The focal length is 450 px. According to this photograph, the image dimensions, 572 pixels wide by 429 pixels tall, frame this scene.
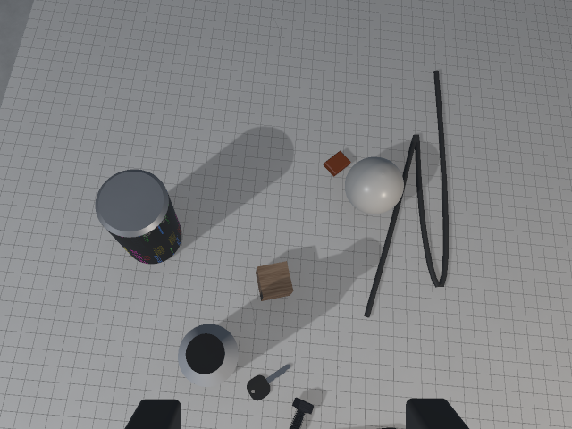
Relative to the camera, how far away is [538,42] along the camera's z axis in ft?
2.19

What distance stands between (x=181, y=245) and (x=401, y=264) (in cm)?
25.9

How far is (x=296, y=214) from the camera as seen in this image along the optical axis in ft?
1.79

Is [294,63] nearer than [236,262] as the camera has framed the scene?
No

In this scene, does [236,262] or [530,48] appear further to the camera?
[530,48]

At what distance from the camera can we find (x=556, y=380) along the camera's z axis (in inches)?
20.34

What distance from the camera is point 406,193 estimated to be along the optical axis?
22.40 inches

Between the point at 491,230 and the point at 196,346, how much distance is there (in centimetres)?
39.8

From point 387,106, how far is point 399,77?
0.05m

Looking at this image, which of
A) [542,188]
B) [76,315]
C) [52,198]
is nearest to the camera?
[76,315]

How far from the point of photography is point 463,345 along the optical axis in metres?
0.52

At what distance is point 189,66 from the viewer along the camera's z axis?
1.946 feet

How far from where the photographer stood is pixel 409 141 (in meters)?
0.59

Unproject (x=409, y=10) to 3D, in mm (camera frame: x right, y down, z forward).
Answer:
(178, -296, 663)

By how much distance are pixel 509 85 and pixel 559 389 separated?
0.39m

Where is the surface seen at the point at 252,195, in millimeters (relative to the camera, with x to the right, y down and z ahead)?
(-41, -23, 546)

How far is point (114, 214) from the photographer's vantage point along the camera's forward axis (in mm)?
395
